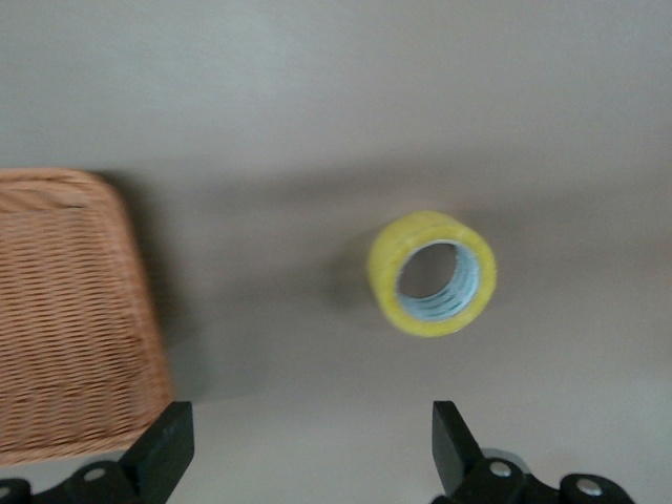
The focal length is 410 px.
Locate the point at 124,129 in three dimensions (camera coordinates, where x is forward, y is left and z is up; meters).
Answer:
(0.329, 0.175, 0.103)

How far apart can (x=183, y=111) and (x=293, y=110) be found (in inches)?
3.54

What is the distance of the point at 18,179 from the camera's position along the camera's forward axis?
28.2 centimetres

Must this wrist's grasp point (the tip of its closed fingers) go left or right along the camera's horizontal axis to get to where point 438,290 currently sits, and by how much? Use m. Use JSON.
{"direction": "right", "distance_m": 0.113}

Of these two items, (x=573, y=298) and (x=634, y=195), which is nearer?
(x=634, y=195)

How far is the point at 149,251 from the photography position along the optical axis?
0.362 meters

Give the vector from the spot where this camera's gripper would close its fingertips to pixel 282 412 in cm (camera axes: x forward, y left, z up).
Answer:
(27.7, 5.1, -10.7)

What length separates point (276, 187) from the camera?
1.188ft

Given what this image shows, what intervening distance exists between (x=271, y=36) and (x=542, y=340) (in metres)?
0.415

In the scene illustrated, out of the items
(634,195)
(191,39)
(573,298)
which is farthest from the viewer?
(573,298)

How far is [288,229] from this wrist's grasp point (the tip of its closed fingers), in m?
0.232

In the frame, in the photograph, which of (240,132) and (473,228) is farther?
(473,228)

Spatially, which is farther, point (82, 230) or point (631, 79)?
point (631, 79)

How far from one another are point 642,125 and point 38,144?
21.23 inches

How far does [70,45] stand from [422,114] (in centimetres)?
28.4

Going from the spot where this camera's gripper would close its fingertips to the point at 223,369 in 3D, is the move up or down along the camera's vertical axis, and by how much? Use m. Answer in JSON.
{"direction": "down", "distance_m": 0.052}

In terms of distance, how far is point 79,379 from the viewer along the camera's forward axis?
0.386 meters

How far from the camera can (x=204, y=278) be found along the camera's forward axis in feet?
1.243

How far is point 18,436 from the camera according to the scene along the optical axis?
1.162 feet

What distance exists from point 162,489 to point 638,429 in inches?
24.28

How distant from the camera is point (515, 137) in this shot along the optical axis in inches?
14.83

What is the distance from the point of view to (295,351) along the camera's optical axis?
0.420 metres

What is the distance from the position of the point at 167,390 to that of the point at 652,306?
20.55 inches

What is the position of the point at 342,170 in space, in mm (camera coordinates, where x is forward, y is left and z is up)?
(366, -3, 77)

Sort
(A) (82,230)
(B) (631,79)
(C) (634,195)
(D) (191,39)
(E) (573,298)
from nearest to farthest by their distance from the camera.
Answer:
1. (D) (191,39)
2. (A) (82,230)
3. (B) (631,79)
4. (C) (634,195)
5. (E) (573,298)

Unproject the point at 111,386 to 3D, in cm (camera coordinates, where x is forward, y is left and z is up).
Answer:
(38.8, 21.9, -12.5)

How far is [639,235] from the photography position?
1.408 ft
